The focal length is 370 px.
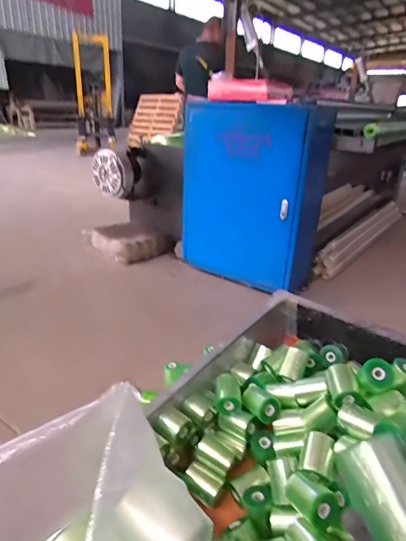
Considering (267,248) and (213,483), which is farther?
(267,248)

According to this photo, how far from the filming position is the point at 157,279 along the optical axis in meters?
2.078

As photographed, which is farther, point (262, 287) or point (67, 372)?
point (262, 287)

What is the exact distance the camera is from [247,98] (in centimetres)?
151.0

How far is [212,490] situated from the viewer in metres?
0.837

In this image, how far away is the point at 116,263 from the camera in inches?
81.71

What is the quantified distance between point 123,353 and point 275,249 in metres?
0.824

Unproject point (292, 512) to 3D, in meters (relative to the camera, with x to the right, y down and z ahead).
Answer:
(0.175, 0.474, 0.720)

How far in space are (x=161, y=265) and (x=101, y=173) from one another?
0.628m

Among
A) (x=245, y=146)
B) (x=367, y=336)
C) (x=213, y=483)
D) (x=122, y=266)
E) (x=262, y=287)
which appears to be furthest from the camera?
(x=122, y=266)

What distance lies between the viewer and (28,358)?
1.454m

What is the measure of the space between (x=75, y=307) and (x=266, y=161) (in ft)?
3.384

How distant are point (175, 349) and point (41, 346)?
1.771ft

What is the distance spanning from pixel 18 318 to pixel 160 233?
1103 millimetres

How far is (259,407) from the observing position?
89.0 centimetres

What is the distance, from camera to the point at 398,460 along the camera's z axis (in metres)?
0.330

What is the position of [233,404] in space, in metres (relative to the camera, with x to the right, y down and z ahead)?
(0.075, 0.333, 0.914)

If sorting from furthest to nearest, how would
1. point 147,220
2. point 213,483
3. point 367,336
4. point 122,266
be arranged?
1. point 147,220
2. point 122,266
3. point 367,336
4. point 213,483

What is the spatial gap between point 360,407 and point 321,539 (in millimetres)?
269

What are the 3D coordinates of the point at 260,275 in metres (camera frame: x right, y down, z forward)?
(0.283, 0.023, 1.808)

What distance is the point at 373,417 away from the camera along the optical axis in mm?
776

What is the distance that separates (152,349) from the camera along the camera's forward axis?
4.909 ft

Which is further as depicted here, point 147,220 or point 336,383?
point 147,220
